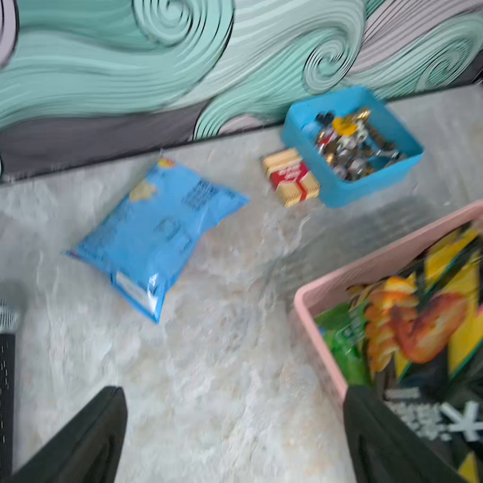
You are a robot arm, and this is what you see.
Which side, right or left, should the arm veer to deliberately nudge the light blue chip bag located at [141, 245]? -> Left
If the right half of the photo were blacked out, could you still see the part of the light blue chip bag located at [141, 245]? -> Yes
